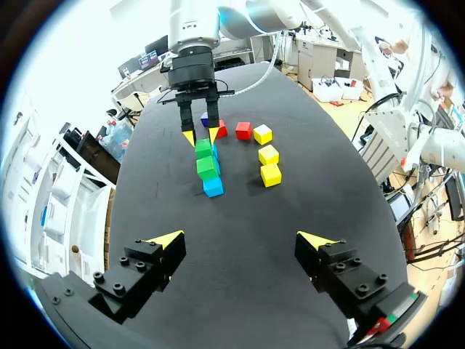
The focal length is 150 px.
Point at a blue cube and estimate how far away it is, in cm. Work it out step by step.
Location: (213, 185)
Opposite edges: (204, 190), (222, 185)
Size in the image = sqrt((222 - 204)**2 + (190 - 185)**2) = 19 px
True size ~ 3.3 cm
Distance from the camera = focal length * true size / size in the image = 150 * 3.3 / 19 = 26.1 cm
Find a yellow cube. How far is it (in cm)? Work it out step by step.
Location: (272, 176)
Opposite edges: (268, 164), (274, 185)
Size in the image = sqrt((274 - 268)**2 + (185 - 164)**2) = 22 px
True size ~ 3.8 cm
Distance from the camera = focal length * true size / size in the image = 150 * 3.8 / 22 = 25.9 cm
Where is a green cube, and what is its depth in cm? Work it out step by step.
Location: (207, 172)
Opposite edges: (202, 157), (210, 179)
Size in the image = sqrt((210 - 202)**2 + (179 - 157)**2) = 23 px
True size ~ 4.1 cm
Distance from the camera = focal length * true size / size in the image = 150 * 4.1 / 23 = 26.7 cm
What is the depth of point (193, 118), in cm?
45.3
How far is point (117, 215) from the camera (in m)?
0.311
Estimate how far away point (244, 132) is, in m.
0.340
